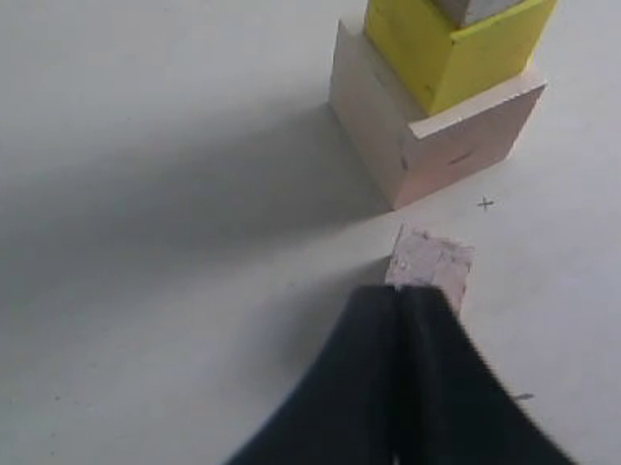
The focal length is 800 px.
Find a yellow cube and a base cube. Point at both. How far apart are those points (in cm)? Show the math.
Yellow cube: pixel (444, 62), depth ≈ 34.8 cm
Base cube: pixel (416, 153), depth ≈ 39.0 cm
Difference in the image plane ≈ 4.2 cm
Depth difference = 39.0 - 34.8 = 4.2 cm
Distance = √(difference in the image plane² + depth difference²) = √(4.2² + 4.2²) = 5.9 cm
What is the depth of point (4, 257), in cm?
39.9
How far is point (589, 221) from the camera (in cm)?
45.8
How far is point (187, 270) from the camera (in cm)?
41.0
